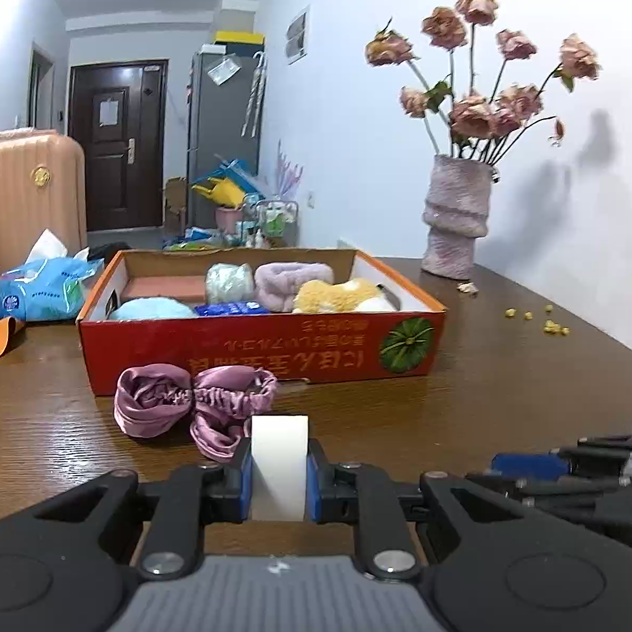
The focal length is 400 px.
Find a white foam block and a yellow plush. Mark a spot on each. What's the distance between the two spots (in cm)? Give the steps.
White foam block: pixel (280, 437), depth: about 13.3 cm
Yellow plush: pixel (354, 296), depth: about 42.0 cm
Gap across the image: about 11.8 cm
Depth gap = 42.0 - 13.3 = 28.7 cm
Total distance = sqrt(gap across the image^2 + depth gap^2) = sqrt(11.8^2 + 28.7^2) = 31.0 cm
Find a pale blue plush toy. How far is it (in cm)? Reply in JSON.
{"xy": [142, 308], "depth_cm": 38.2}
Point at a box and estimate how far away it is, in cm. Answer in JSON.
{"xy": [351, 346], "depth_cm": 34.3}
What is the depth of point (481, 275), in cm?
77.5
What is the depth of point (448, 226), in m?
0.674
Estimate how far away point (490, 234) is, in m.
0.848
